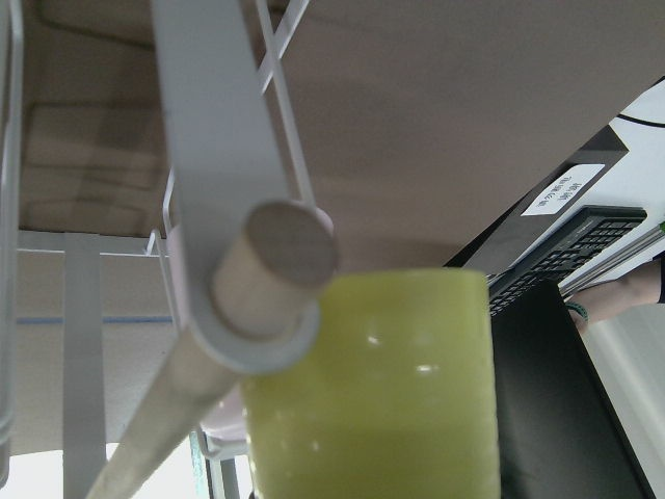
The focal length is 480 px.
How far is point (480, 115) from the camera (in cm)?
30.9
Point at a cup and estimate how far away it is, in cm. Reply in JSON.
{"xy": [384, 415], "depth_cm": 10.1}
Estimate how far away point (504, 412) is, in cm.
55.6
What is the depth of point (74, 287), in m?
0.284
